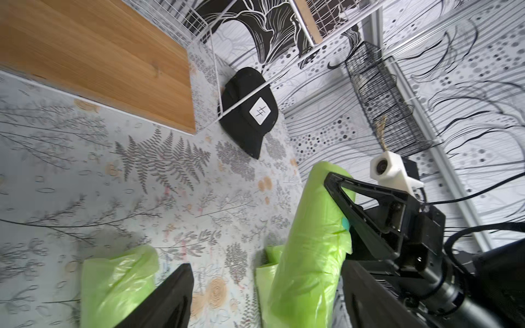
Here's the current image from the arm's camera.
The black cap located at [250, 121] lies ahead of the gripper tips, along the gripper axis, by 0.417 m.
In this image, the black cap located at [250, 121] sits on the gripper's left.
